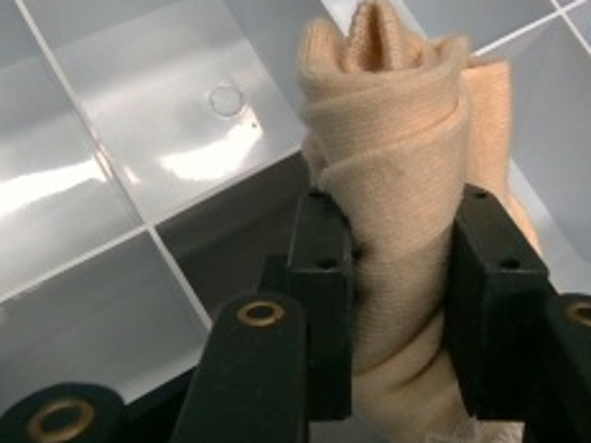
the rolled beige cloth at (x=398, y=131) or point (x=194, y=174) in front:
The rolled beige cloth at (x=398, y=131).
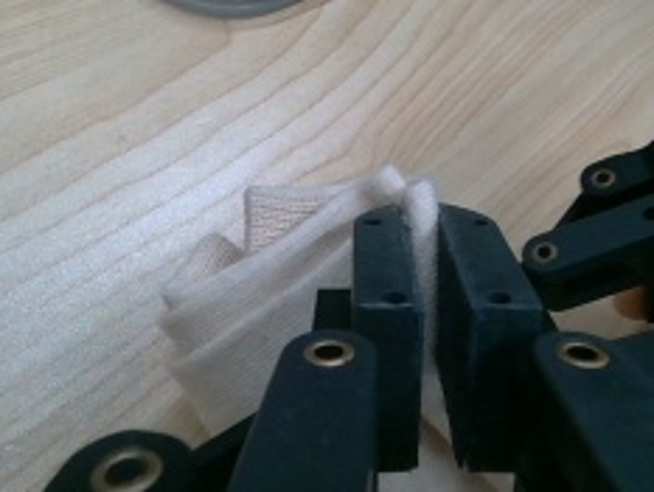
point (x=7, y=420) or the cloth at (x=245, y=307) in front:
The cloth at (x=245, y=307).
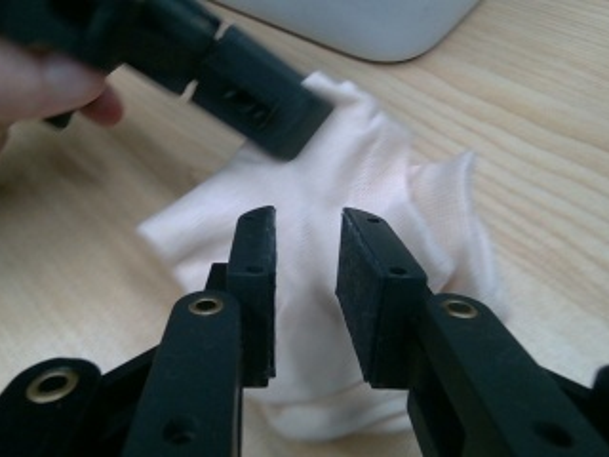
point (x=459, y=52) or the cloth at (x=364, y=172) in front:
The cloth at (x=364, y=172).
